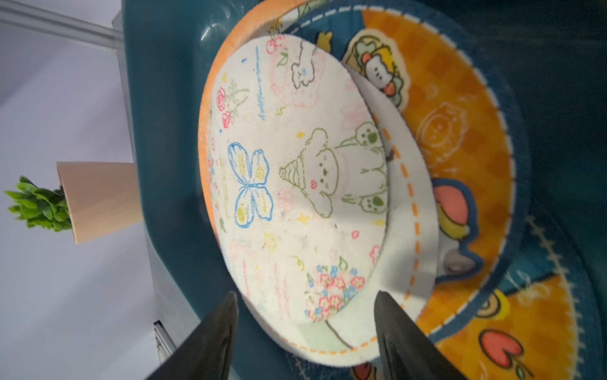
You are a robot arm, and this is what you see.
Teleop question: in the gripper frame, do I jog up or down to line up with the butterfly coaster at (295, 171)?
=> Up
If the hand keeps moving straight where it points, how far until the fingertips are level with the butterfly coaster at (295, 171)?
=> ~47 mm
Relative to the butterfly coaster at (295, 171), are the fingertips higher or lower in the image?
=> Lower
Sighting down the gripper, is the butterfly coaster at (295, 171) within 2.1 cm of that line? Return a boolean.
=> False
